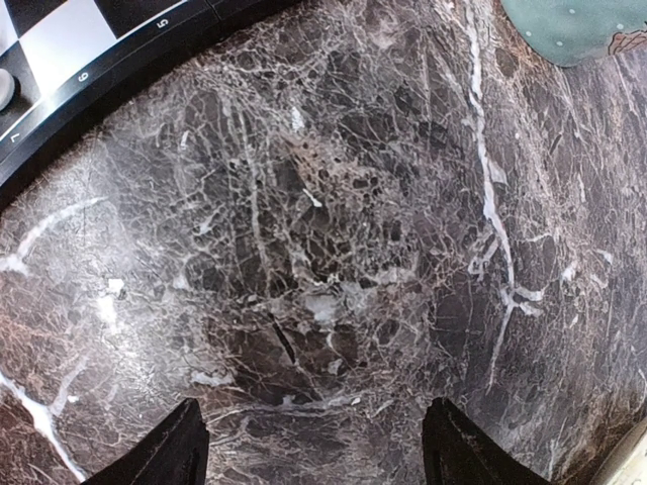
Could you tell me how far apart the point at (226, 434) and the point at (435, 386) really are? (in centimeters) 9.1
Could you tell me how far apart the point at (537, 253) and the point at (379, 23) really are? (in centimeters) 12.9
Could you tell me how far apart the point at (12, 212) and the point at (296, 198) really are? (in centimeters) 11.3
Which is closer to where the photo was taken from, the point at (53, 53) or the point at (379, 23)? point at (53, 53)
